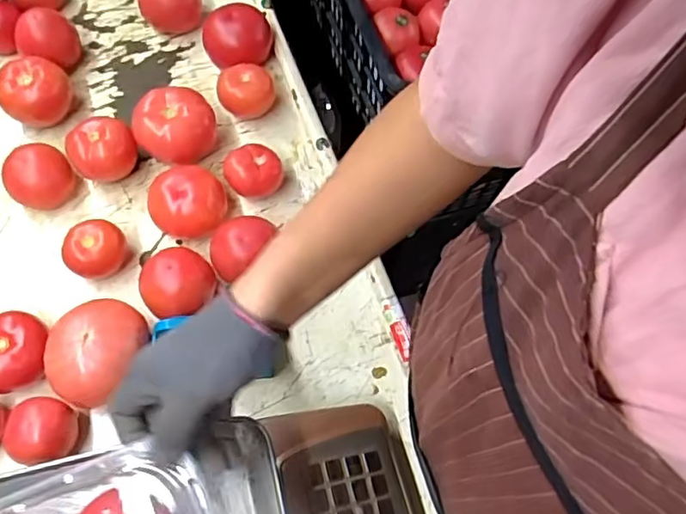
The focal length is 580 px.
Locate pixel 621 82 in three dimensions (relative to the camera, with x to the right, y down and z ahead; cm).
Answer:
(10.1, -6.4, 21.3)

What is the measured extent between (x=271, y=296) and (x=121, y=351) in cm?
22.7

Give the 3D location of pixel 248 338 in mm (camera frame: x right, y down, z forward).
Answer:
(-58, 49, 354)

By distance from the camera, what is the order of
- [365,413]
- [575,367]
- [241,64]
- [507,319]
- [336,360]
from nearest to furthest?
[575,367]
[507,319]
[365,413]
[336,360]
[241,64]

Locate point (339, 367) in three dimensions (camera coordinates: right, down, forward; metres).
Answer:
(-0.003, 0.110, 0.582)

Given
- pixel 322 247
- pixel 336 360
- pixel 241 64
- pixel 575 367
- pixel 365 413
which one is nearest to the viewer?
pixel 575 367

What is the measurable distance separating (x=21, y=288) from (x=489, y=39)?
1.765 feet

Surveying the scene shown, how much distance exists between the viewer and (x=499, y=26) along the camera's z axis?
27.2 centimetres

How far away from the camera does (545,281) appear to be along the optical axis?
9.15 inches

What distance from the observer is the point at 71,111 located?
2.290 ft

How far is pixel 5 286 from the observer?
1.983ft

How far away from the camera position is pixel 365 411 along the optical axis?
0.53 metres

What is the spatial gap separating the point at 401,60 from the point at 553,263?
563mm

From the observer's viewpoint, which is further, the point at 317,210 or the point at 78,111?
the point at 78,111

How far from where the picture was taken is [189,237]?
616 millimetres

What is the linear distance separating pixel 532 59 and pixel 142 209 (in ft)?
1.64

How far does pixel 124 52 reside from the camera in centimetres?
73.3

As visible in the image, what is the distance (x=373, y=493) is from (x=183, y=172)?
0.36 m

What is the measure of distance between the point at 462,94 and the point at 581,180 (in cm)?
11.9

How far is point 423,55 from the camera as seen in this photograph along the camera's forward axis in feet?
2.38

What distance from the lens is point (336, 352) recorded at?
588mm

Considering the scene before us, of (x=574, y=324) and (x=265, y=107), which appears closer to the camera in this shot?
(x=574, y=324)
